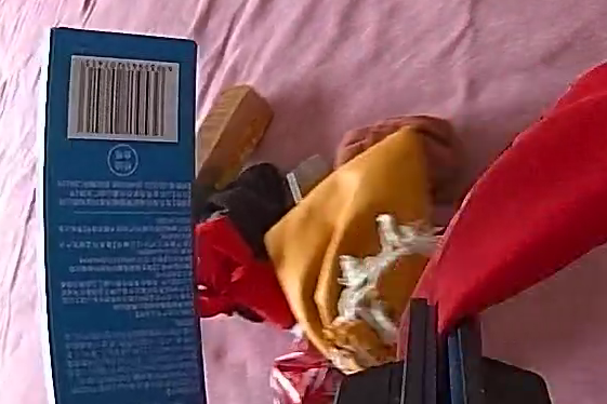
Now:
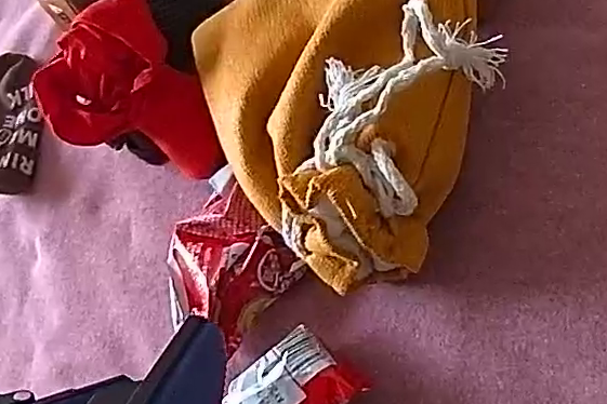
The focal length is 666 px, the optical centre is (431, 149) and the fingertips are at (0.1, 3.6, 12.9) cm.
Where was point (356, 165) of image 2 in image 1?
[365, 318]
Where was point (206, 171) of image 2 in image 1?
[289, 324]
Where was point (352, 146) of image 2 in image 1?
[361, 307]
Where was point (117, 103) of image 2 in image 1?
[224, 288]
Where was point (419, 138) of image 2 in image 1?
[399, 297]
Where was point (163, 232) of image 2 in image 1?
[267, 367]
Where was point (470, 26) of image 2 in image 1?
[424, 222]
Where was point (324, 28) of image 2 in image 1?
[339, 234]
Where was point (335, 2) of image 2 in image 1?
[344, 216]
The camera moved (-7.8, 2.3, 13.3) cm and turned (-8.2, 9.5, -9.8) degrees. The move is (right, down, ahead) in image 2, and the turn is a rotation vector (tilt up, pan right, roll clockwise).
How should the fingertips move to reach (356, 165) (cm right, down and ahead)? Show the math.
Match in image 1: (365, 318)
Lens distortion: small
Without the rotation = (365, 318) rotated by (8.2, -9.5, 9.8) degrees = (234, 200)
Disparity in x = 234 - 356 = -122 px
Pixels from centre = 234 - 431 = -197 px
Depth = (focal length * move right - pixels from centre * move ahead) / disparity = (666 * (-7.8) - (-197) * 13.3) / (-122) = (-5194.8 - (-2620.1)) / (-122) = -2574.7 / (-122) = 21.1 cm
Right of the camera = (x - centre x) * depth / focal length = (356 - 431) * 21.1 / 666 = -2.4 cm
Down from the camera = (y - centre y) * depth / focal length = (165 - 149) * 21.1 / 666 = 0.5 cm
Offset = (right, down, depth) - fingertips = (-2.4, 0.5, 21.1) - (0.1, 3.6, 12.9) = (-2.5, -3.1, 8.2) cm
Between the fingers? no
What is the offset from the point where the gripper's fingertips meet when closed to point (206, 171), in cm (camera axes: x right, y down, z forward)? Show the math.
Match in image 1: (289, 324)
Lens distortion: small
Without the rotation = (289, 324) rotated by (8.2, -9.5, 9.8) degrees = (153, 195)
Disparity in x = 153 - 206 = -53 px
Pixels from centre = 153 - 431 = -278 px
Depth = (focal length * move right - pixels from centre * move ahead) / disparity = (666 * (-7.8) - (-278) * 13.3) / (-53) = (-5194.8 - (-3697.4)) / (-53) = -1497.4 / (-53) = 28.3 cm
Right of the camera: about -10.0 cm
Down from the camera: about 1.0 cm
Offset = (right, down, depth) - fingertips = (-10.0, 1.0, 28.3) - (0.1, 3.6, 12.9) = (-10.1, -2.6, 15.4) cm
Between the fingers? no
